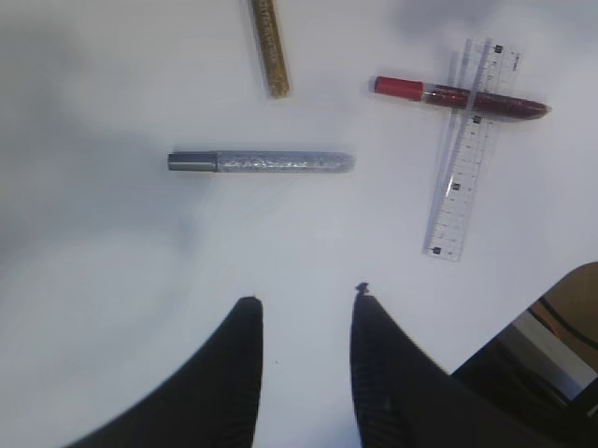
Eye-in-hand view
Question: To keep the silver glue pen located at <206, 161> from colliding with the red glitter glue pen located at <433, 93>, which sideways direction in the image should it not be moved, right or left?
Answer: right

Question: If the red glitter glue pen located at <433, 93> and the silver glue pen located at <206, 161> were packed into a tray keeping their left-to-right order from the photo, which end would the red glitter glue pen located at <433, 93> go in, right or left?
Answer: right

